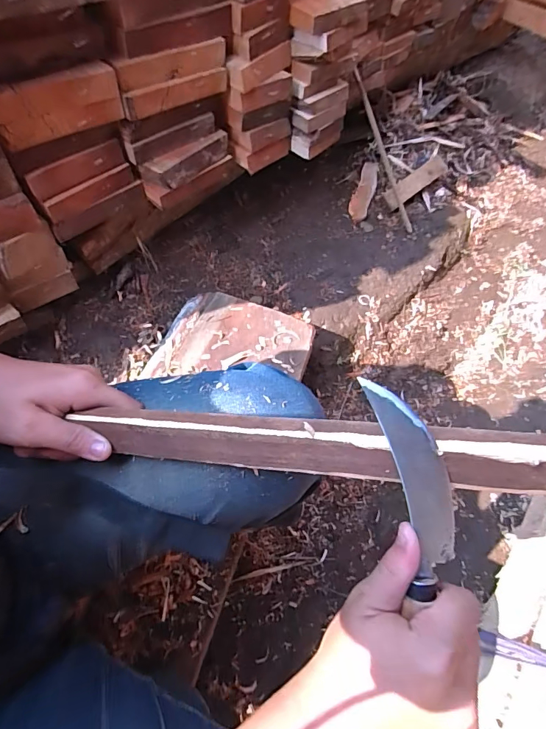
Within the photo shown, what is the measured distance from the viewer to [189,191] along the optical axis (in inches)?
34.39

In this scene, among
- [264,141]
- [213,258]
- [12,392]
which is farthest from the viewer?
[213,258]

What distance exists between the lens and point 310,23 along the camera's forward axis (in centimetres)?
77.5

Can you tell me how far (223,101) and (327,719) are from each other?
37.57 inches

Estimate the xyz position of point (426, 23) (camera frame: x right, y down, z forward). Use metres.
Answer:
(0.423, -0.939, 1.153)

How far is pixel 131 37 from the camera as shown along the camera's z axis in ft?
2.199

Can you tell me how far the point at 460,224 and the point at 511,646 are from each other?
3.491ft

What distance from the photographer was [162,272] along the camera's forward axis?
3.434 feet

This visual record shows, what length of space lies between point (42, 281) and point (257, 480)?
0.739 metres

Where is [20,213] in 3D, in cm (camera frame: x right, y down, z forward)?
(-44.2, -26.5, 73.2)

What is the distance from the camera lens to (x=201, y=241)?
1.093m

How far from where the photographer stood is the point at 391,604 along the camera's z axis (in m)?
0.229

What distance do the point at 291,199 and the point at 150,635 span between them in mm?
1080

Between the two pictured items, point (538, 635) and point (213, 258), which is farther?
point (213, 258)

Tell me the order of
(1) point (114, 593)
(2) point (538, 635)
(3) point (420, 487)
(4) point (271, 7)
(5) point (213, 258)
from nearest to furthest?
1. (3) point (420, 487)
2. (2) point (538, 635)
3. (1) point (114, 593)
4. (4) point (271, 7)
5. (5) point (213, 258)

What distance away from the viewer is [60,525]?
0.333 metres

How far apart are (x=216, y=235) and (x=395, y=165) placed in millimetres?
595

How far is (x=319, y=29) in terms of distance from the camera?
2.569 ft

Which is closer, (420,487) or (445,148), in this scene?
(420,487)

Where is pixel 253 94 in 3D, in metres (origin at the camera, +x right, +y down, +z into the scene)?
(-0.038, -0.528, 0.819)

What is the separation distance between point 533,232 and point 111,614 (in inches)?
58.86

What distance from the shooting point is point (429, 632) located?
0.689 ft

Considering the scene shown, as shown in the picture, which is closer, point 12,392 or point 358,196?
point 12,392
